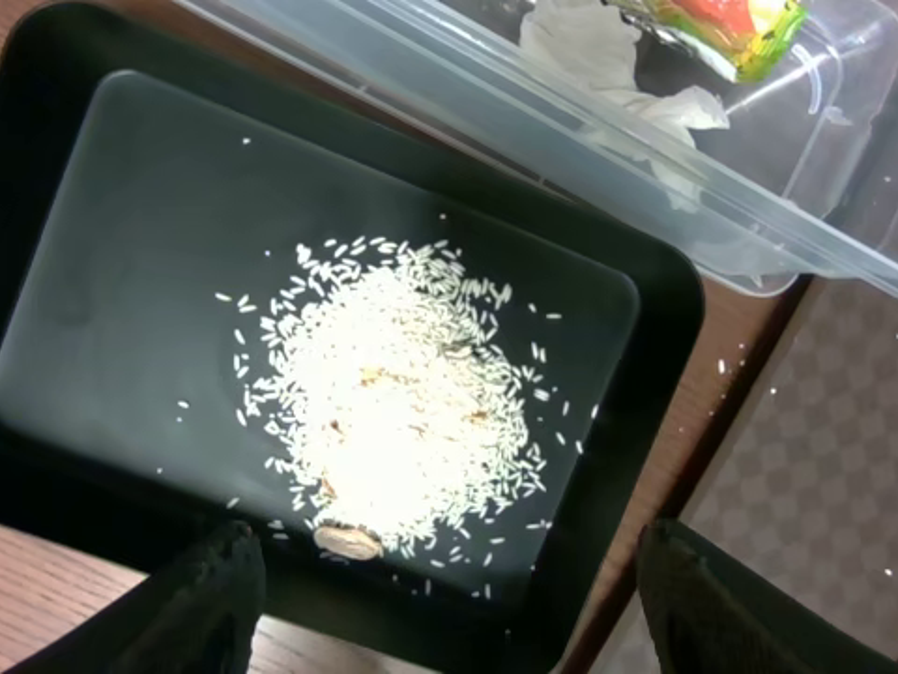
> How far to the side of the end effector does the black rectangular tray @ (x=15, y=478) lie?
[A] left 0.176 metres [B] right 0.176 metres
[A]
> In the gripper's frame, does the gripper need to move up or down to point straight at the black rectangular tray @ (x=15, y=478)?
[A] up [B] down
[B]
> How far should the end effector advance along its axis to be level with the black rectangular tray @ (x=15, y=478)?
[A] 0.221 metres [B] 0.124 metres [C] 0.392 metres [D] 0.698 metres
[B]
